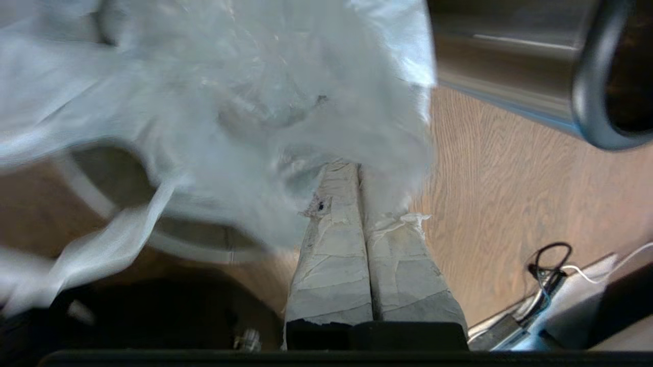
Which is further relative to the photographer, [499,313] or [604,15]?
[499,313]

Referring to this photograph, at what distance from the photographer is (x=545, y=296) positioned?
3.518ft

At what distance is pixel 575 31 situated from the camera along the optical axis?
0.743 feet

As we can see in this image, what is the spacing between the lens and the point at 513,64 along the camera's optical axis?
0.949 feet

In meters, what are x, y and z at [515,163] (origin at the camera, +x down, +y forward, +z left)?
(-0.051, 0.764, -0.437)

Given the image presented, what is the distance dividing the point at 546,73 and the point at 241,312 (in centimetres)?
55.2

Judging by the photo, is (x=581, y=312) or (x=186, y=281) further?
(x=581, y=312)

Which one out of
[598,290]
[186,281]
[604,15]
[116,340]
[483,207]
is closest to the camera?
[604,15]

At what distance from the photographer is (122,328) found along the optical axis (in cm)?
48.6

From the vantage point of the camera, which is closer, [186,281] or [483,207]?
[186,281]

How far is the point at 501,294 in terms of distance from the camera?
1020 millimetres

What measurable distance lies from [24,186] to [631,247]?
1.606 metres

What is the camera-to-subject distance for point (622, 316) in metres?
1.244

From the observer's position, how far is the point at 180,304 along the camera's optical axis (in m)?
0.545

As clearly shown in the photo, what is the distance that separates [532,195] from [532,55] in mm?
689

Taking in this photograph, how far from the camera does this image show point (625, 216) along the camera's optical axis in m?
1.013

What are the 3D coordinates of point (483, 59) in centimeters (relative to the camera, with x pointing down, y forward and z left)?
(-12.4, 32.3, -15.4)

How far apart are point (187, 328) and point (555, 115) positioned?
0.526 meters

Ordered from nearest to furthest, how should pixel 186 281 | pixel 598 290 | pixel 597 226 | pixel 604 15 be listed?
pixel 604 15
pixel 186 281
pixel 597 226
pixel 598 290

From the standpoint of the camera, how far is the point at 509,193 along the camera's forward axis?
811 mm

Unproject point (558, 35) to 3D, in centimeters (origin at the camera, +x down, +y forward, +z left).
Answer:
(-11.0, 24.0, -17.0)

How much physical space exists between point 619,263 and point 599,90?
50.32 inches

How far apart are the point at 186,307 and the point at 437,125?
550 millimetres
